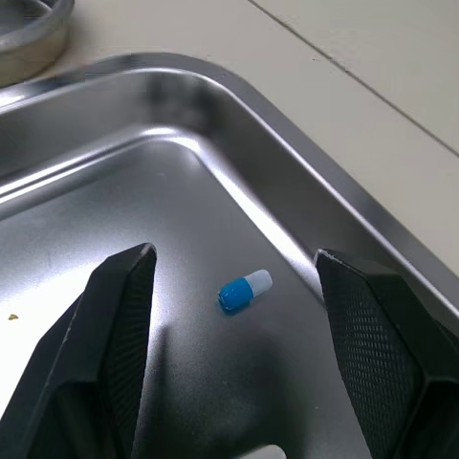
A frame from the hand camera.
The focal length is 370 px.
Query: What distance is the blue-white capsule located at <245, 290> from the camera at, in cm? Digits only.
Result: 12.7
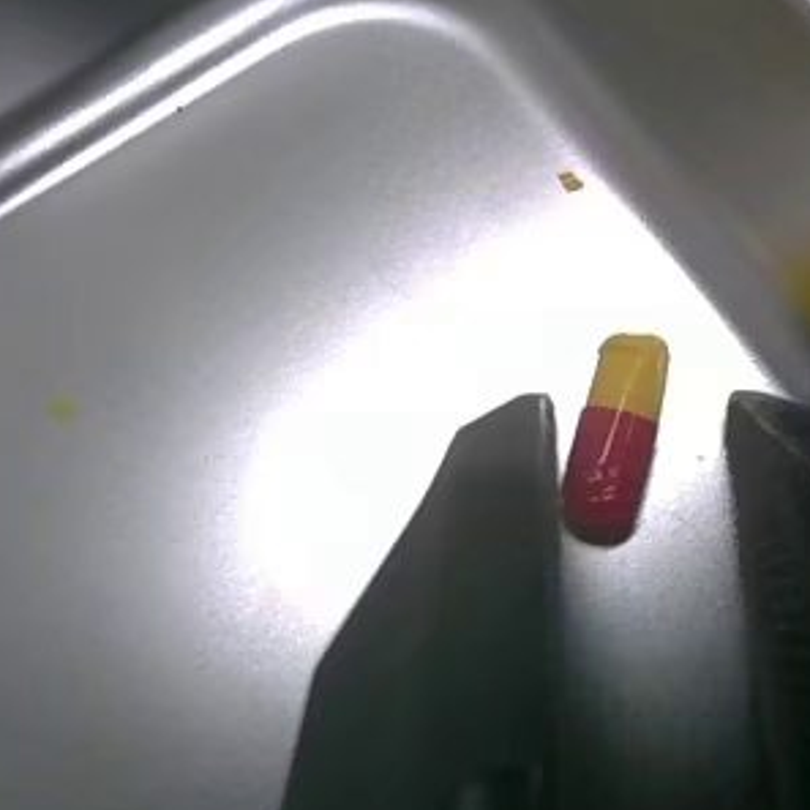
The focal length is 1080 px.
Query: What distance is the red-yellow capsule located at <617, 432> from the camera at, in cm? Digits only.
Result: 9.7
